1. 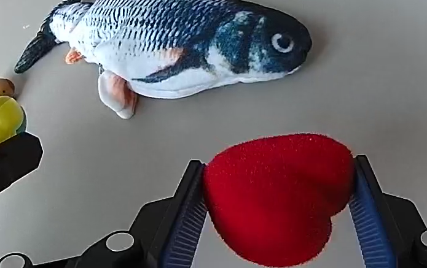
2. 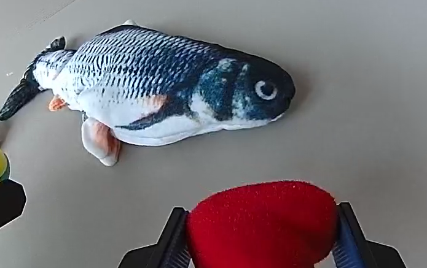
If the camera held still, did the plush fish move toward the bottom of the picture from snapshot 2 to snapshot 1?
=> No.
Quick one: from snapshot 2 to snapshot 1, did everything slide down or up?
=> Up.
